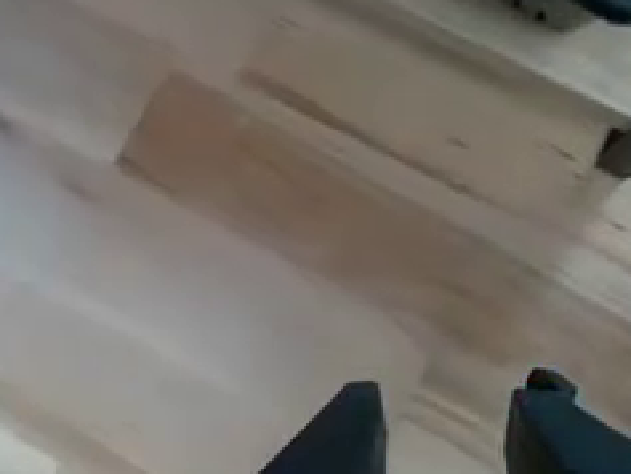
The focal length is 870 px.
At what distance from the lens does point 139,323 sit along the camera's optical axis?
0.274m

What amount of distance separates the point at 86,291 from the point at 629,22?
0.181m

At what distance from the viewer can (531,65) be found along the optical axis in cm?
23.0

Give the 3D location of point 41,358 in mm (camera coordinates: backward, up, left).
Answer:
(-275, -38, 85)

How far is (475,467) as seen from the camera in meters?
0.259

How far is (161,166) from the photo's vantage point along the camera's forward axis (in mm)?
281

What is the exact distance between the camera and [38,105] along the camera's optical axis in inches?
11.32

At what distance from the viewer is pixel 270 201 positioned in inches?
10.90

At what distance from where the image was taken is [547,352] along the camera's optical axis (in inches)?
10.34

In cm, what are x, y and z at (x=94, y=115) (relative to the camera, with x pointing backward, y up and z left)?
(-28.6, 3.9, 7.1)

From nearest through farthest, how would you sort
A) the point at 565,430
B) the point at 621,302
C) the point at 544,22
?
1. the point at 565,430
2. the point at 544,22
3. the point at 621,302

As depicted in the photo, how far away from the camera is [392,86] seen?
10.98 inches

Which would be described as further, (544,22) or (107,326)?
(107,326)

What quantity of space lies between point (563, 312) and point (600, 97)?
0.070 meters

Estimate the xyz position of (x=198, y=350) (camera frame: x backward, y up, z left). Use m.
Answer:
(-0.272, -0.035, 0.036)

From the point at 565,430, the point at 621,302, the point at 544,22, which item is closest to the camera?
the point at 565,430

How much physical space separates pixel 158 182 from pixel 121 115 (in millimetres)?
25

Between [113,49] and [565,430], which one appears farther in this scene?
[113,49]

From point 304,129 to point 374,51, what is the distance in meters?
0.034

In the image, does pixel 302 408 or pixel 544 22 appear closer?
pixel 544 22

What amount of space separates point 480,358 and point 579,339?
0.102 ft

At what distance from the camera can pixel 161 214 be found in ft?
0.915

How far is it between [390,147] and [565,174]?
56 mm
